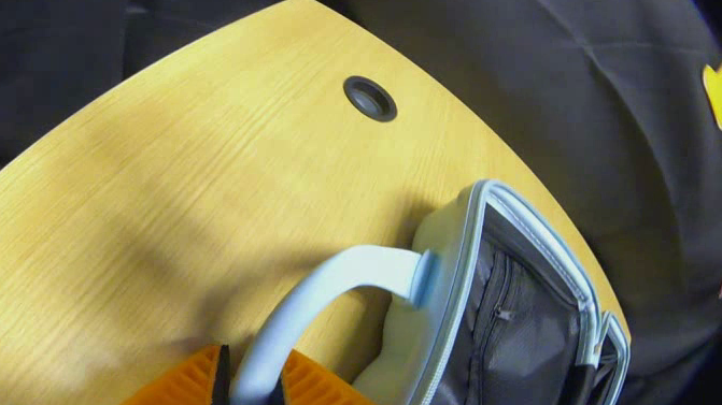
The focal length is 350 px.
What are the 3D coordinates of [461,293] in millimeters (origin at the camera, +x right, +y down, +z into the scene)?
(49, 47, 153)

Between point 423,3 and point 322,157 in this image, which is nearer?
point 322,157

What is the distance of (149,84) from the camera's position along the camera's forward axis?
165mm

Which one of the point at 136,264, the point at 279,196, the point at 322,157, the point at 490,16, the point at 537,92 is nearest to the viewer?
the point at 136,264

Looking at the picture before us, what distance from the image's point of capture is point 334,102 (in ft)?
0.818

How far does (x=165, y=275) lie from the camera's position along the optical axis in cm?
13.4

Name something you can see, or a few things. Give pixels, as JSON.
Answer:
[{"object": "suitcase", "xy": [514, 338]}, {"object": "table", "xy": [127, 220]}]

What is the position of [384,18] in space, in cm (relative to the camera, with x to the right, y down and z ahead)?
(4.3, -23.5, 34.5)

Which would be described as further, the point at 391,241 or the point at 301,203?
the point at 391,241

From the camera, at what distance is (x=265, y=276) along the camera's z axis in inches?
6.48

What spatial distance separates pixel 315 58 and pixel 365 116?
0.069 meters

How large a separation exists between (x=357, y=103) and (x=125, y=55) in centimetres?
42.8

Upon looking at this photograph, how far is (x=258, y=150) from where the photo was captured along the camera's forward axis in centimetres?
19.1

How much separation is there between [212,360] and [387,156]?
0.654 ft

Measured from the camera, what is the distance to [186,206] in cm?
15.3

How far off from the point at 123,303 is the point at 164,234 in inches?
1.68

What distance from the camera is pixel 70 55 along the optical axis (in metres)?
0.306

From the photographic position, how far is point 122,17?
0.318 meters
